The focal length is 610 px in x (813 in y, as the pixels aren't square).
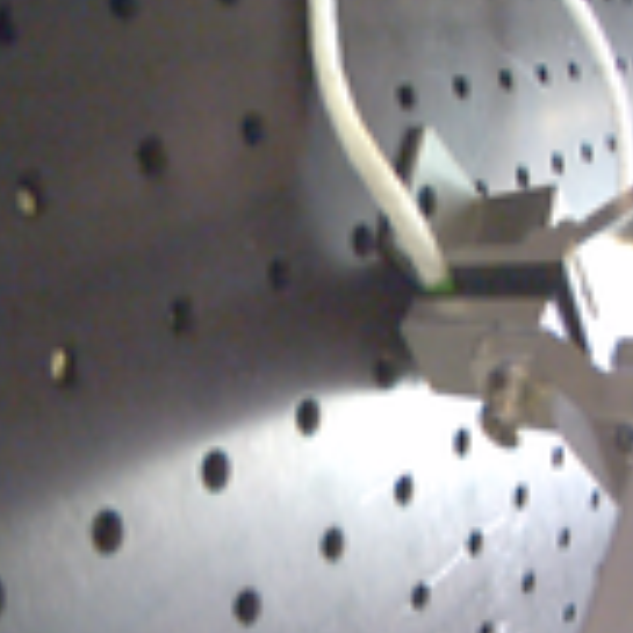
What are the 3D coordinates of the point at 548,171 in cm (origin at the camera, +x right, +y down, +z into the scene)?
(8.0, -3.7, 19.7)

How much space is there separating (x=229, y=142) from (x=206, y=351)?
1.30 inches

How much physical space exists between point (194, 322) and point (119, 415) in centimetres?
2.1

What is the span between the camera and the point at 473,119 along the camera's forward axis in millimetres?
172

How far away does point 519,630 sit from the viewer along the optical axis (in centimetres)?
18.4

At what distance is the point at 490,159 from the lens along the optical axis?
0.177m

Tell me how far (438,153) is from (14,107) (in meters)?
0.104

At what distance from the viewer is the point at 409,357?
15.4cm

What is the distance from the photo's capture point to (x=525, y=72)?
19.1 centimetres

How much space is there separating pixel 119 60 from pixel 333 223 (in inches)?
2.20

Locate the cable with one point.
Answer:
(362,130)

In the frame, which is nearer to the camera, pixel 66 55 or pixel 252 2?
pixel 66 55

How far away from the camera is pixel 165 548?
0.374ft

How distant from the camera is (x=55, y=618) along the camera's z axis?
0.100m

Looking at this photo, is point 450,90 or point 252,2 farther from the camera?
point 450,90

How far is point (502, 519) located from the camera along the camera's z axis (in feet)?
0.582

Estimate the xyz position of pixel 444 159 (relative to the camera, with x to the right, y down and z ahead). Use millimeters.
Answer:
(34, -31, 158)
